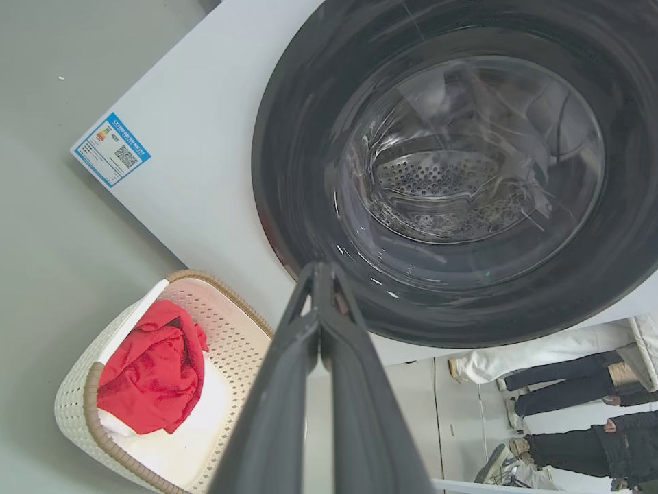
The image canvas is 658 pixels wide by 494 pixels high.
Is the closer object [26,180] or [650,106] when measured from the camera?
[650,106]

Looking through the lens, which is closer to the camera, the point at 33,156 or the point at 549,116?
the point at 549,116

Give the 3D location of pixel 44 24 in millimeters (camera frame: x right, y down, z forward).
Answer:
(-460, -363, 510)

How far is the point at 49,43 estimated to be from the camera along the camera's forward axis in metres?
0.508

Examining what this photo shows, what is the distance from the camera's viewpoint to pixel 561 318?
1.431ft

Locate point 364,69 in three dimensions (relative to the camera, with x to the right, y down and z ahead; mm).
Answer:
(34, -169, 323)

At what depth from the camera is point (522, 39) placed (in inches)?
11.47

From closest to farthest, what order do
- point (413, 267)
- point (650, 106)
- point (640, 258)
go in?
point (650, 106), point (640, 258), point (413, 267)

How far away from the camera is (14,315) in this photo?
1.165 ft

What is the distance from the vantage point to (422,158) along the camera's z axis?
0.429m

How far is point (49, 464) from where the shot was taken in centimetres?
33.0

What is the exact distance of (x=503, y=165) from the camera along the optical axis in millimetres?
410

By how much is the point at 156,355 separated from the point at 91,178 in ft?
1.016

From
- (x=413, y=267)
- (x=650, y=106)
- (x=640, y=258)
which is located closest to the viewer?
(x=650, y=106)

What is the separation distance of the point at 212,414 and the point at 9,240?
0.374m

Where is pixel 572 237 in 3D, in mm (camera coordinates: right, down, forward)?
(293, -11, 401)

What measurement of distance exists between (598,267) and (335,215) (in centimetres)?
31.9

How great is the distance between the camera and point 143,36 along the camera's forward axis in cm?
67.1

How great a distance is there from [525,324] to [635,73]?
31.3 centimetres

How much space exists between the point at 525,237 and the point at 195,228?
1.518 ft

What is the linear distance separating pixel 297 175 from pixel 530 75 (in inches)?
9.94

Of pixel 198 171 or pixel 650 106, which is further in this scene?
pixel 198 171

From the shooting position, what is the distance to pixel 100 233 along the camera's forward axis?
0.483m
